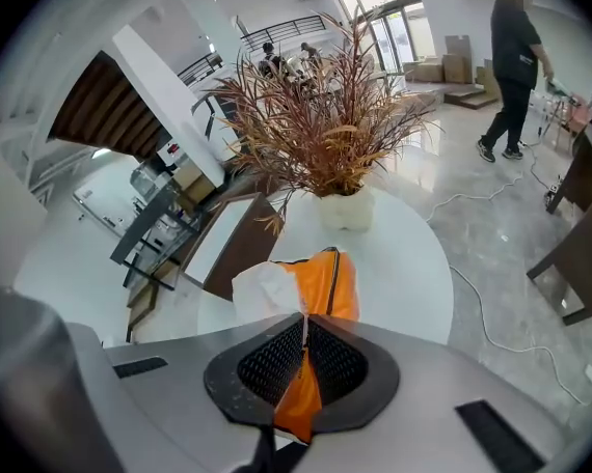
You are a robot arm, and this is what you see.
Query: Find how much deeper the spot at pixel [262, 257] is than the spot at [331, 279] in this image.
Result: 0.196 m
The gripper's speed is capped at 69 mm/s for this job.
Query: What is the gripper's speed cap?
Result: The gripper's speed cap is 69 mm/s.
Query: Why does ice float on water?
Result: Ice floats because it is less dense than liquid water.
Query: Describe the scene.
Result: A gripper reaches toward a soft orange and white item with a dark strip, by a white table holding a bushy reddish-brown plant in a pale pot. Behind it is a bright indoor space with a shiny grey floor, cables and cardboard boxes. A person in dark clothes stands on the right.
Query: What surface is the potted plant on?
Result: A white rounded tabletop.
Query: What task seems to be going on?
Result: A gripper seems to be handling a soft orange and white item at a table.
